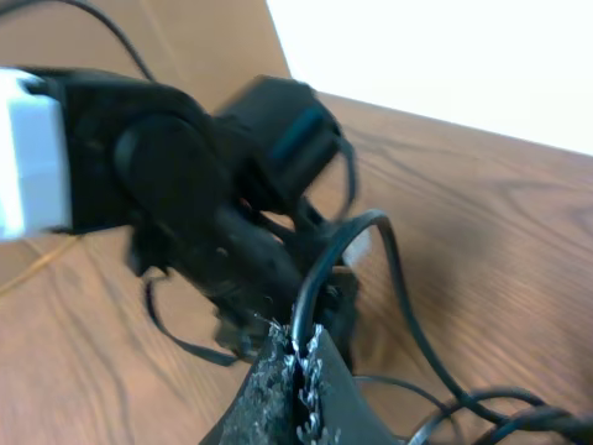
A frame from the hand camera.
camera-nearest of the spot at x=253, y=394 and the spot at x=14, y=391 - the spot at x=253, y=394
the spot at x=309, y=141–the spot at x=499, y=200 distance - 35 cm
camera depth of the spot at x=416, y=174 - 56 cm
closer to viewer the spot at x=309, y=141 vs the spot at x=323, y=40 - the spot at x=309, y=141
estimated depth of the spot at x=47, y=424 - 46 cm
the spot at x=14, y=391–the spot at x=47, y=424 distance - 9 cm
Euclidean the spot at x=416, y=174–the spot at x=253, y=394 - 53 cm
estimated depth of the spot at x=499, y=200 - 48 cm
